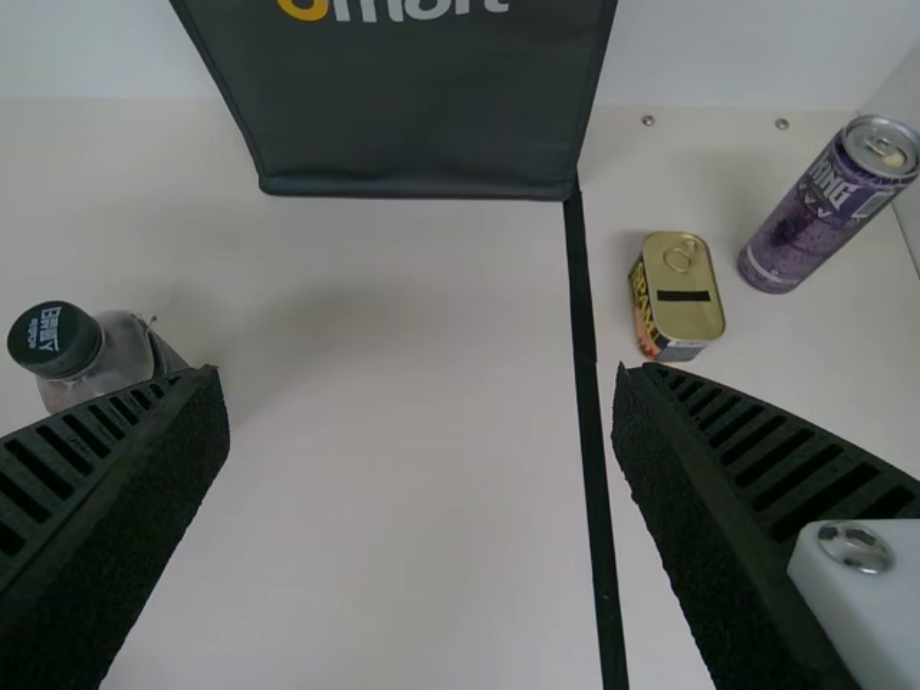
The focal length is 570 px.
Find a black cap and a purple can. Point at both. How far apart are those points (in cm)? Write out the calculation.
Black cap: at (55, 338), depth ≈ 29.0 cm
Purple can: at (867, 164), depth ≈ 36.8 cm
Gap in the image plane ≈ 49.2 cm
Depth gap = 36.8 − 29.0 = 7.8 cm
Straight-line distance = √(gap in the image plane² + depth gap²) = √(49.2² + 7.8²) = 49.8 cm
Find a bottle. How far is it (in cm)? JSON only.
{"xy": [81, 355], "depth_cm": 29.7}
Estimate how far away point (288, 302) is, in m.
0.490
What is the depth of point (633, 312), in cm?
49.0
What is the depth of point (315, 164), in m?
0.510
